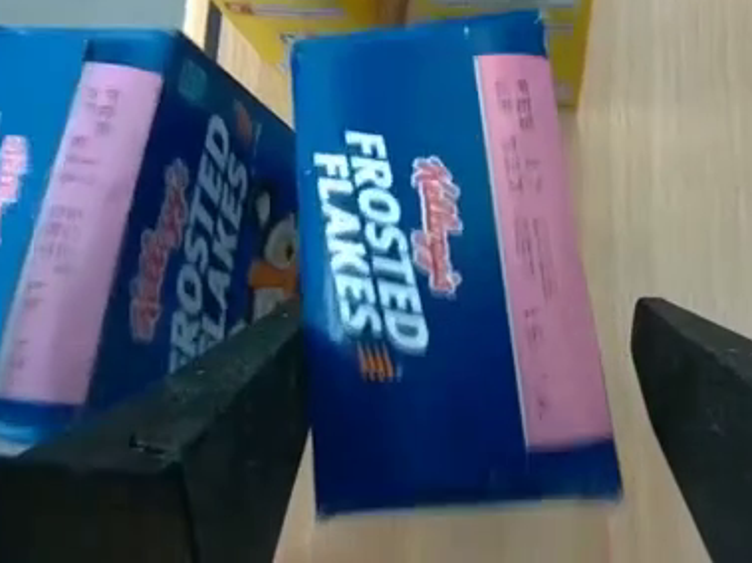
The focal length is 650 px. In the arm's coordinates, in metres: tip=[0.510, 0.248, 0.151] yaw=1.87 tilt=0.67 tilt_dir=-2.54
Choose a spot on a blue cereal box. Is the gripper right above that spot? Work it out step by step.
Blue cereal box: at (451, 256)
Where the gripper would land: (479, 324)
Offset right in the picture ≈ 0.000 m
Offset up in the picture ≈ 0.006 m
Picture right, in the arm's axes = (cos(yaw), sin(yaw)) = (cos(1.87), sin(1.87)) = (-0.295, 0.956)
Picture up, in the arm's axes = (-sin(yaw), cos(yaw)) = (-0.956, -0.295)
Move = offset right · picture right + offset up · picture up = 0.000 · (-0.295, 0.956) + 0.006 · (-0.956, -0.295) = (-0.006, -0.002) m
Target = tip + move = (0.510, 0.248) + (-0.006, -0.002) = (0.504, 0.246) m
Distance to move = √((-0.006)² + (-0.002)²) = 0.006 m
Lined up (within 0.02 m)? 0.006 < 0.02, so yes
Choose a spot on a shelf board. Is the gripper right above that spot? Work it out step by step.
Shelf board: at (733, 88)
Where the gripper would land: (479, 324)
Offset right in the picture ≈ 0.071 m
Offset up in the picture ≈ 0.085 m
Picture right, in the arm's axes = (cos(yaw), sin(yaw)) = (cos(1.87), sin(1.87)) = (-0.295, 0.956)
Picture up, in the arm's axes = (-sin(yaw), cos(yaw)) = (-0.956, -0.295)
Move = offset right · picture right + offset up · picture up = 0.071 · (-0.295, 0.956) + 0.085 · (-0.956, -0.295) = (-0.102, 0.043) m
Target = tip + move = (0.510, 0.248) + (-0.102, 0.043) = (0.408, 0.291) m
Distance to move = √((-0.102)² + 0.043²) = 0.111 m
Lined up (within 0.02 m)? 0.111 ≥ 0.02, so no
